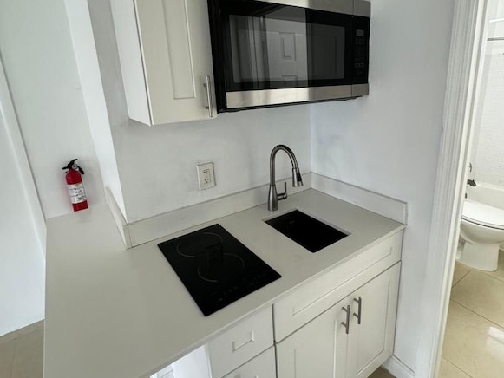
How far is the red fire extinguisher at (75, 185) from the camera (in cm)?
176.1
